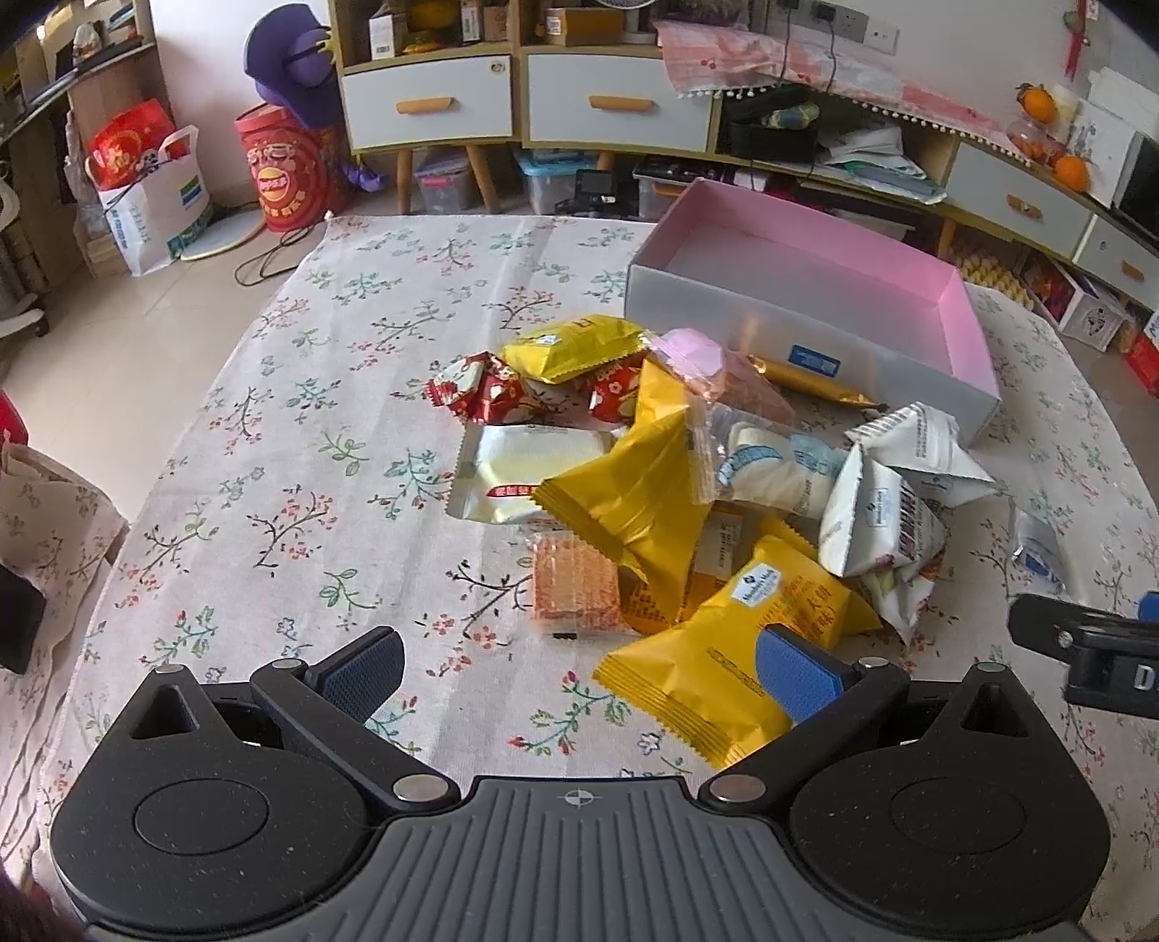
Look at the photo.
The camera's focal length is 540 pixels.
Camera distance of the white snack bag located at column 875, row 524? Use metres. ~0.197 metres.
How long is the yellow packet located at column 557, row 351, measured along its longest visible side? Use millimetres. ~66 millimetres.
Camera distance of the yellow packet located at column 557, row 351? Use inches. ~10.3 inches.
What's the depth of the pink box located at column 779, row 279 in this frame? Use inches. ~15.3 inches.
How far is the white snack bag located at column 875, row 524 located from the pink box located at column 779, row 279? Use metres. ~0.271 metres.
